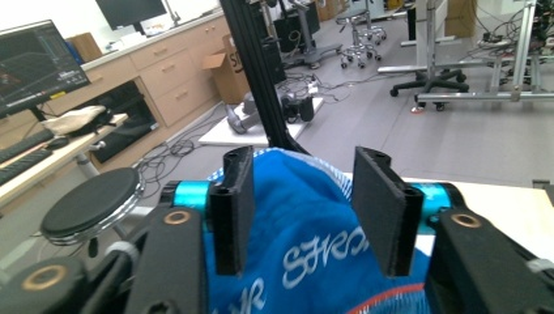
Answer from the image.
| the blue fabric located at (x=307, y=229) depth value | 0.111 metres |
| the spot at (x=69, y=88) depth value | 1.422 metres |
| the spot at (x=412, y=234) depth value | 0.074 metres |
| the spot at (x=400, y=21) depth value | 3.723 metres |
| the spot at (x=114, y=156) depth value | 2.309 metres |
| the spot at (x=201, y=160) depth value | 2.115 metres |
